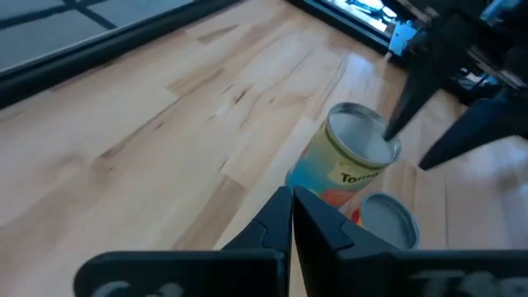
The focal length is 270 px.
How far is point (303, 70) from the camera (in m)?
0.439
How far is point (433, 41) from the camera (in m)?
0.175
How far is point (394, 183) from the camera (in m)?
0.341
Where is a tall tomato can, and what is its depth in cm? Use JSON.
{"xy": [351, 161], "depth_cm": 20.4}
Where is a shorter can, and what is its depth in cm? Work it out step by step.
Pixel: (386, 223)
Opposite edges: (362, 204), (417, 235)
Size in the image = sqrt((417 - 362)^2 + (235 - 204)^2) = 63 px
Actual size: about 6.1 cm
Distance = focal length * actual size / size in the image = 270 * 6.1 / 63 = 26.1 cm
